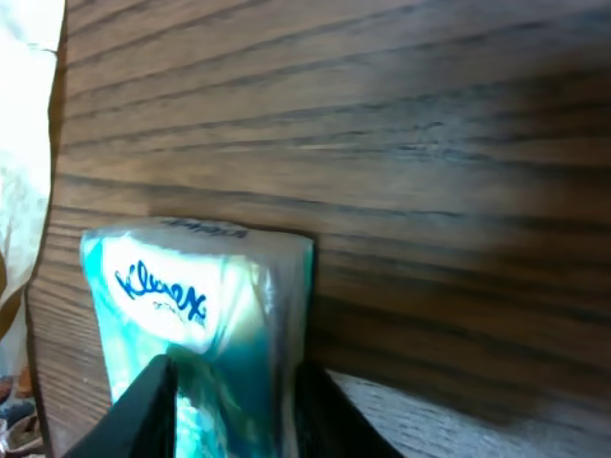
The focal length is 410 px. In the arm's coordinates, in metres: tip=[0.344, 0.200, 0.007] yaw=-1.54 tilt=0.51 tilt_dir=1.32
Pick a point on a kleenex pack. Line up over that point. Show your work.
Kleenex pack: at (189, 299)
Going straight down, the gripper lands at: (246, 378)
Error right in the picture ≈ -0.011 m
Error up in the picture ≈ 0.020 m
Picture right, in the arm's axes = (cos(yaw), sin(yaw)) = (cos(-1.54), sin(-1.54)) = (0.031, -1.000)
Picture up, in the arm's axes = (-sin(yaw), cos(yaw)) = (1.000, 0.031)
Move = error right × picture right + error up × picture up = -0.011 × (0.031, -1.000) + 0.020 × (1.000, 0.031) = (0.020, 0.012) m
Goal = tip + move = (0.344, 0.200) + (0.020, 0.012) = (0.364, 0.212) m
Distance to move = √(0.020² + 0.012²) = 0.023 m
Lined up to begin with (within 0.02 m)? 0.023 ≥ 0.02, so no
